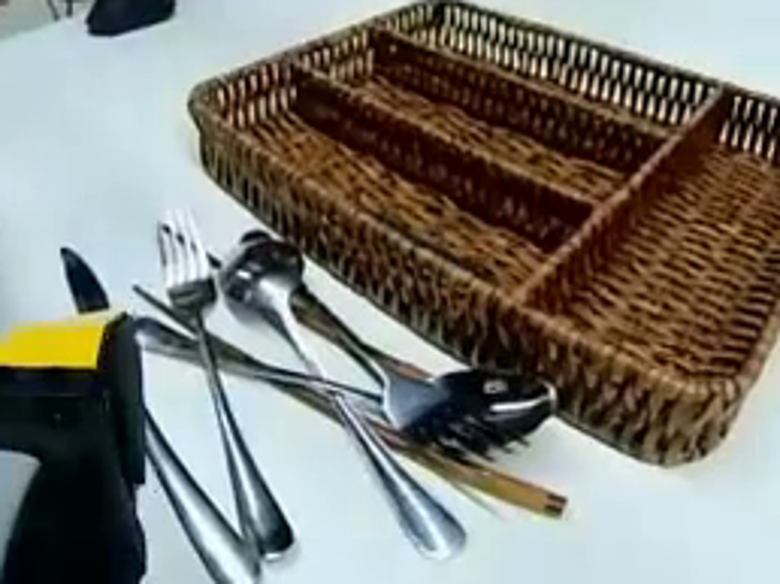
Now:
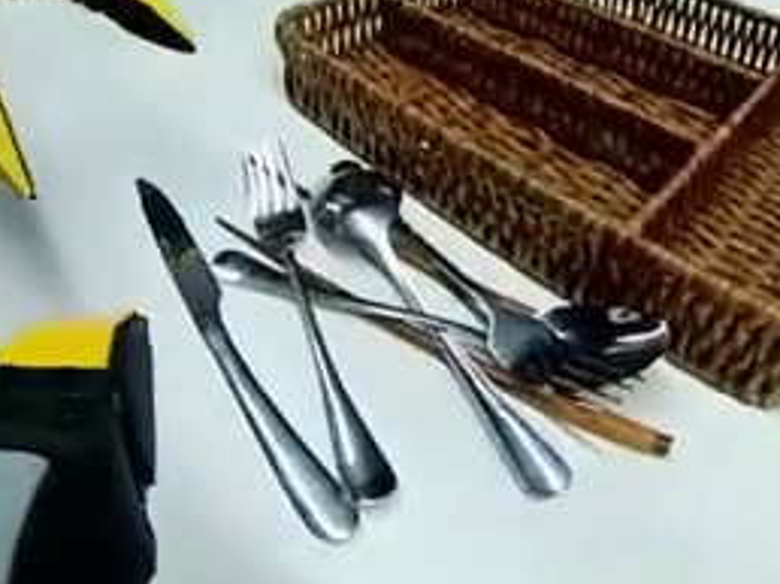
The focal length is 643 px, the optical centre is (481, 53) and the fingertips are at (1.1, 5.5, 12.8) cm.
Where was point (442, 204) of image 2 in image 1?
[345, 272]
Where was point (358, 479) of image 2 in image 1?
[260, 534]
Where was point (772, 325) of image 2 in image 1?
[658, 388]
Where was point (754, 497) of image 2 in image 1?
[652, 552]
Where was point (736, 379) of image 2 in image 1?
[631, 439]
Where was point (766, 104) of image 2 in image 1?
[672, 161]
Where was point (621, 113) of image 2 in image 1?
[520, 179]
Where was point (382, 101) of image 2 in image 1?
[284, 174]
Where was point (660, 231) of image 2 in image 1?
[554, 295]
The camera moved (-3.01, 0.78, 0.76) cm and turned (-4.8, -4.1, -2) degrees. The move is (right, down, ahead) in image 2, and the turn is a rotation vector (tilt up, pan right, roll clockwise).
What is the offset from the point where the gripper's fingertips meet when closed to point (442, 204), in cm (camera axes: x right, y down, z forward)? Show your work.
In image 1: (345, 272)
Lens distortion: too large to triangulate
Depth ~ 30.8 cm
Right of the camera ~ -1.9 cm
Down from the camera ~ 7.4 cm
From the fingertips = (right, down, depth) - fingertips = (-1.9, 7.4, 30.8) - (1.1, 5.5, 12.8) = (-3.0, 1.9, 18.0) cm
If I closed now, would that point be between the fingertips? no
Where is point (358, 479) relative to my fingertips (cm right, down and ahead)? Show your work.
In image 1: (260, 534)
Lens distortion: too large to triangulate
Depth ~ 18.4 cm
Right of the camera ~ -4.3 cm
Down from the camera ~ 14.8 cm
From the fingertips = (right, down, depth) - fingertips = (-4.3, 14.8, 18.4) - (1.1, 5.5, 12.8) = (-5.4, 9.3, 5.6) cm
If I closed now, would that point be between the fingertips? no
